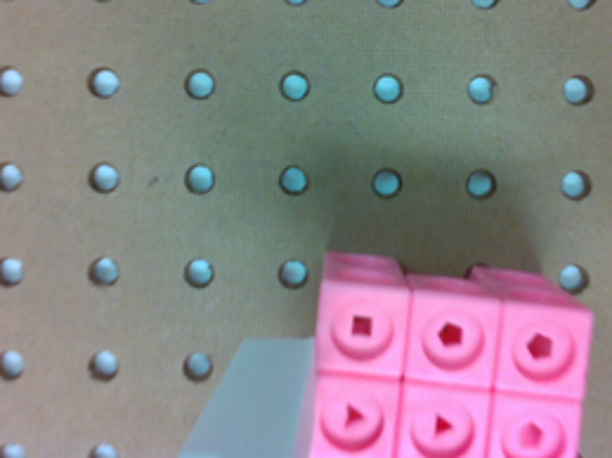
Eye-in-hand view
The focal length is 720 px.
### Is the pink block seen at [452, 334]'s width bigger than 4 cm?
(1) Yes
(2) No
(2)

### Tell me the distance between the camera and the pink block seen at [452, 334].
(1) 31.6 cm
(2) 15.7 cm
(2)

